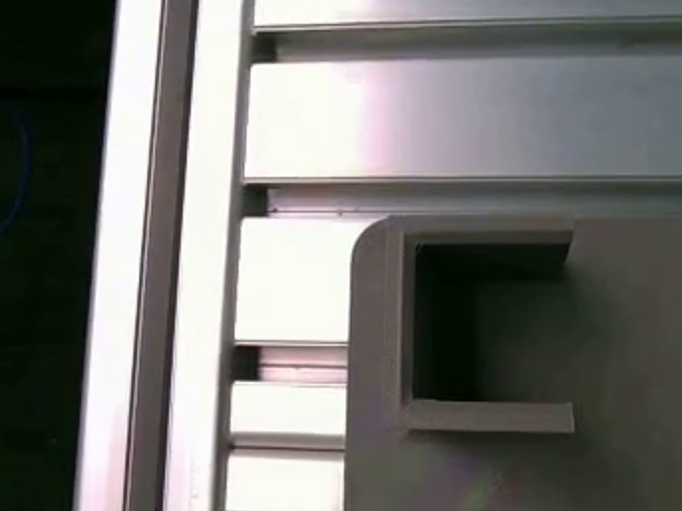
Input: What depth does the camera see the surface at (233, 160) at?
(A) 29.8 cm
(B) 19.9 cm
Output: (B)
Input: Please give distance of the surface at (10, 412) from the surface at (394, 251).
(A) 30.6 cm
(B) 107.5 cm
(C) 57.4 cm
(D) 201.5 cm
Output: (B)
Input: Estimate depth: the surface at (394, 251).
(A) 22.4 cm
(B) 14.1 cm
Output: (B)
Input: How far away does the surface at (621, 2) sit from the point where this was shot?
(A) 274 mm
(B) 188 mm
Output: (B)
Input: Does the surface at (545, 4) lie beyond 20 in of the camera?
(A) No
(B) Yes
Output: (A)
